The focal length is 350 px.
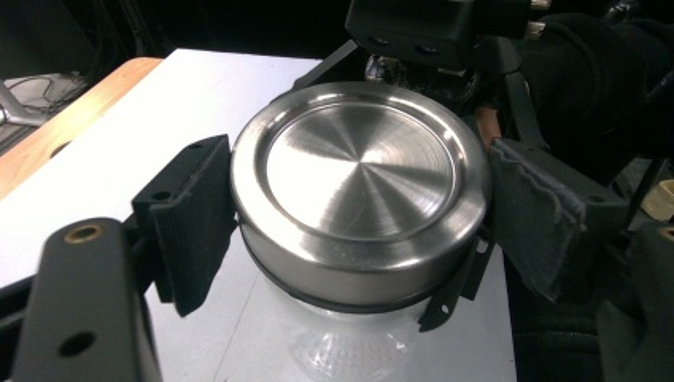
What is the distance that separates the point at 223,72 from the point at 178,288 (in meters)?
0.52

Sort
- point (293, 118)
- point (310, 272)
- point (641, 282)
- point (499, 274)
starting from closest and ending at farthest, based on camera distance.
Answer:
1. point (641, 282)
2. point (310, 272)
3. point (293, 118)
4. point (499, 274)

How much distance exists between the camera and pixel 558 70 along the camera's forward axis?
0.24m

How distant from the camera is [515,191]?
9.0 cm

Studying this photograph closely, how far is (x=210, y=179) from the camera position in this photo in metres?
0.09

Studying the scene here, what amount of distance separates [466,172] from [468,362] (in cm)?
19.9

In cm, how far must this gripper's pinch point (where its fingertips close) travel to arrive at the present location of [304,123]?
2.2

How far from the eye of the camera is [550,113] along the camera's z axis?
25.1 cm

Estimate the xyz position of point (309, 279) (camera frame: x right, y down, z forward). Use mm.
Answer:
(-7, 22, 85)

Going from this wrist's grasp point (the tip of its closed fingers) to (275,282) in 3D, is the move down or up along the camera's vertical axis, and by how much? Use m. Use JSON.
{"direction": "down", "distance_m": 0.030}

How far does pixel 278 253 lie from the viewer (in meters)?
0.08

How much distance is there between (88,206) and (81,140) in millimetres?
128

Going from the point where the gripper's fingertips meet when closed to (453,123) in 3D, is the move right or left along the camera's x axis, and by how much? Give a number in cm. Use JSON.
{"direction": "right", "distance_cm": 3.2}

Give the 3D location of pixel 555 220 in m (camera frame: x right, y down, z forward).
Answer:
(0.048, 0.006, 0.076)

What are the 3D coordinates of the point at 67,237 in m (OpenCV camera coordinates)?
(-0.054, 0.009, 0.068)

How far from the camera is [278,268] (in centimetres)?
9.0

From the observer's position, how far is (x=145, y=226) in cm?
7.4

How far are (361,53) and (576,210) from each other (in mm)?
126

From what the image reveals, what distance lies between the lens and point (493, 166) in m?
0.10

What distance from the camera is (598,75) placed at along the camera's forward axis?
24.4 cm

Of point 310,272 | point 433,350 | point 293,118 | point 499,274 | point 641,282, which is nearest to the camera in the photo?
point 641,282

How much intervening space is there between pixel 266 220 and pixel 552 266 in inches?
2.65

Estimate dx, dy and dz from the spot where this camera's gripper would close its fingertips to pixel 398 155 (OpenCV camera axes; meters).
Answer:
(0.013, -0.006, -0.007)

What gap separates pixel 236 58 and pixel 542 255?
58.5cm

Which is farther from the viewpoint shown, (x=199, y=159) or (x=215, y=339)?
(x=215, y=339)

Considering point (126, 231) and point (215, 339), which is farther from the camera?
point (215, 339)
